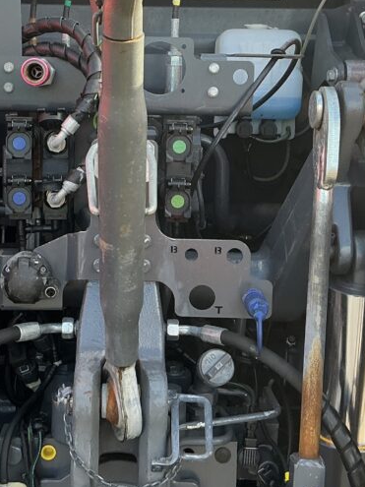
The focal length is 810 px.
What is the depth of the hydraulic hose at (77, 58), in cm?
122.0
